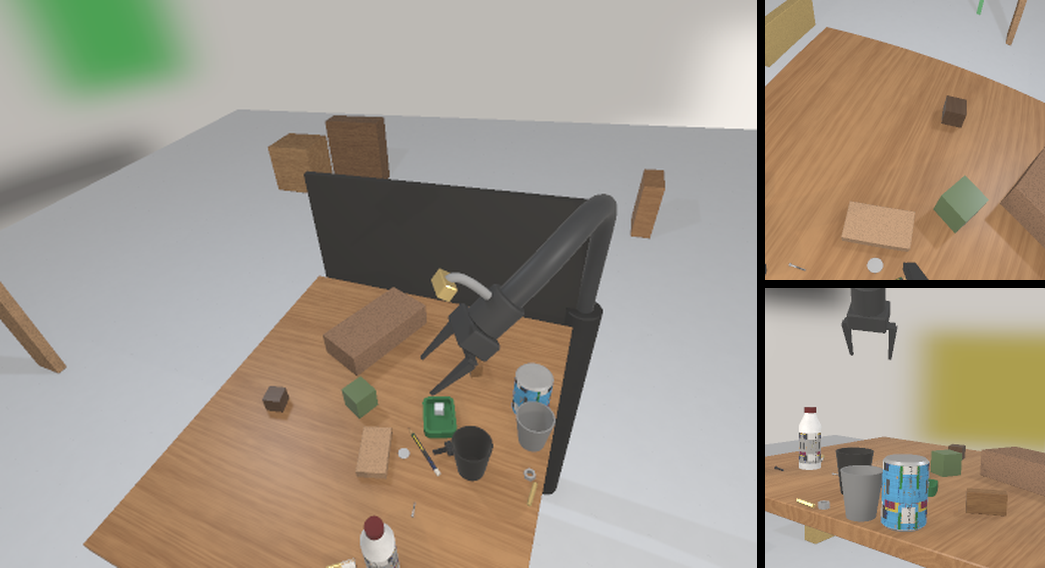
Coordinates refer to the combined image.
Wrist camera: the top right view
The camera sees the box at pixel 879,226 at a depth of 41.4 cm.
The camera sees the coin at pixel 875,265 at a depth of 39.7 cm.
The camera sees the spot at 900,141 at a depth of 53.6 cm.
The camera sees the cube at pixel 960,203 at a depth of 41.7 cm.
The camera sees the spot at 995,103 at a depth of 62.8 cm.
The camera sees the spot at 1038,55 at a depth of 232.0 cm.
